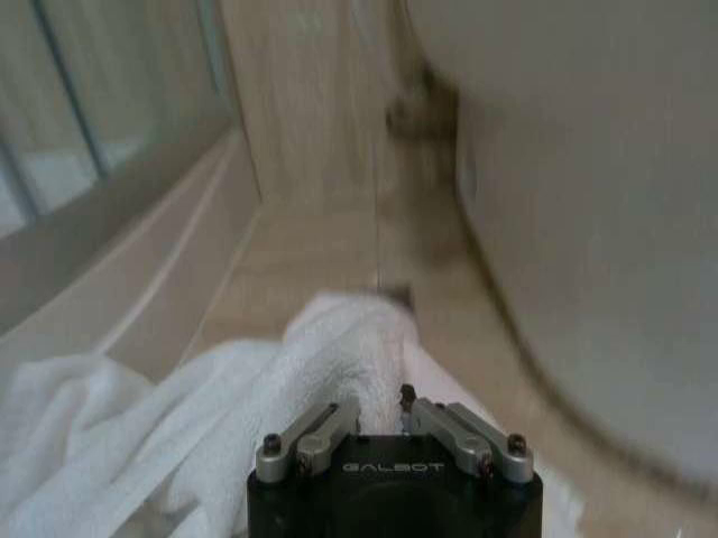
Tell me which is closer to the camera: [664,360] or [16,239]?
[664,360]

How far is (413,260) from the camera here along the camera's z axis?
0.572 meters

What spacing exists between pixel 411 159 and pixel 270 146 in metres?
0.280

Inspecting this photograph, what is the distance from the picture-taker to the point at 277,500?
0.114 m

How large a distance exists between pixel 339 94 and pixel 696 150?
0.581m

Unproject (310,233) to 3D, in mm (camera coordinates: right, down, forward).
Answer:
(-96, -53, 655)

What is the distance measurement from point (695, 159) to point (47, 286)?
20.20 inches

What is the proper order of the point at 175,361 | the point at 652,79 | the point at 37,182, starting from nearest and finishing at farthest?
the point at 652,79, the point at 37,182, the point at 175,361

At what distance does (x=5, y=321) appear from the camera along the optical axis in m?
0.323

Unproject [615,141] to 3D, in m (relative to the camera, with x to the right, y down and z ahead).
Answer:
(0.166, -0.065, 0.241)

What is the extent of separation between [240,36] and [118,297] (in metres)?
0.429

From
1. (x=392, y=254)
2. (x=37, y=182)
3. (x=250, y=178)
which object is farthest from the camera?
(x=250, y=178)

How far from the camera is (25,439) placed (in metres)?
0.322

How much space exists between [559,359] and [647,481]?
0.318 ft

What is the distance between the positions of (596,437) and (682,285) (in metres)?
0.136

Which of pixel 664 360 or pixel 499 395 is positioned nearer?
pixel 664 360

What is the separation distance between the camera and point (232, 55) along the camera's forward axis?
0.671m

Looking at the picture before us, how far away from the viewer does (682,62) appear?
7.39 inches

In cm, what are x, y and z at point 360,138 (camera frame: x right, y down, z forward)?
(-0.6, -20.0, 72.3)

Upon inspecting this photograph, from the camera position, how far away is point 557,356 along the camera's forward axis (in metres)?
0.357

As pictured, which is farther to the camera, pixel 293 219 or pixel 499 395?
pixel 293 219

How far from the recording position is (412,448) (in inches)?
5.41

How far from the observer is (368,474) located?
12.5 cm
